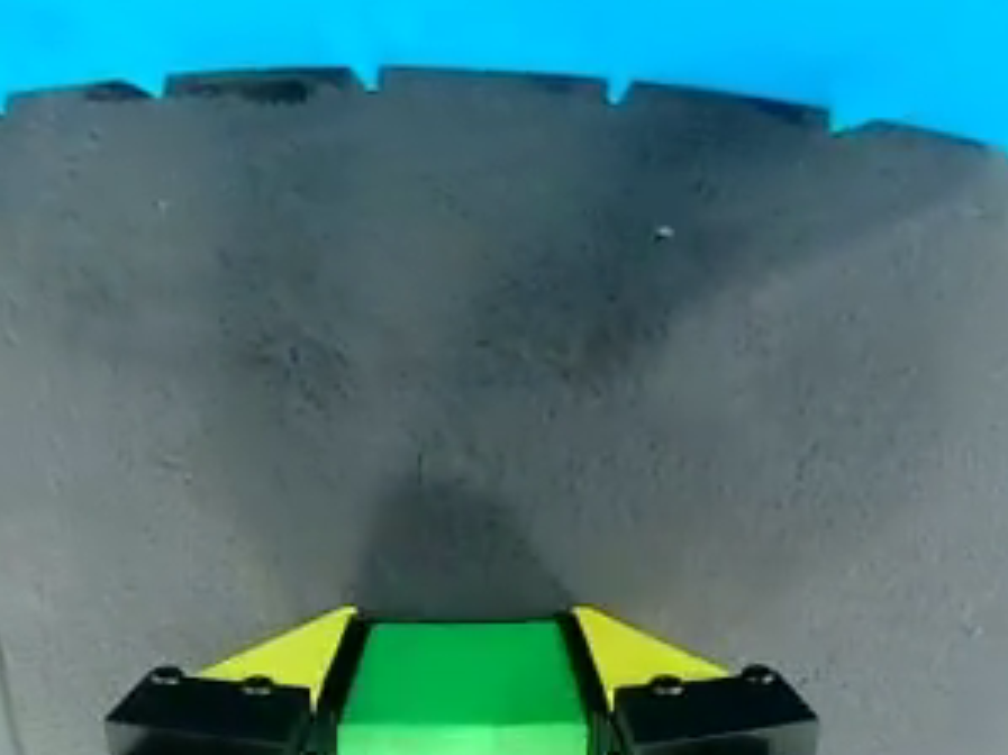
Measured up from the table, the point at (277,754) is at 4.1 centimetres.
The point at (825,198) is 0.0 centimetres above the table.
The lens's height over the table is 10.0 centimetres.
